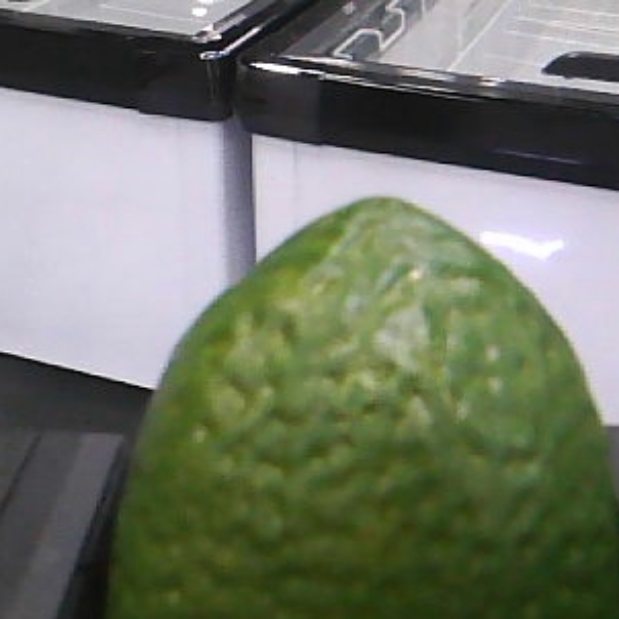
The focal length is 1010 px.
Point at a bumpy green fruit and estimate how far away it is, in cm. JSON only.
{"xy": [363, 497], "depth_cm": 9.0}
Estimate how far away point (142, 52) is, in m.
1.137
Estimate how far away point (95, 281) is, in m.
1.329
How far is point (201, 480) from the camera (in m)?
0.094
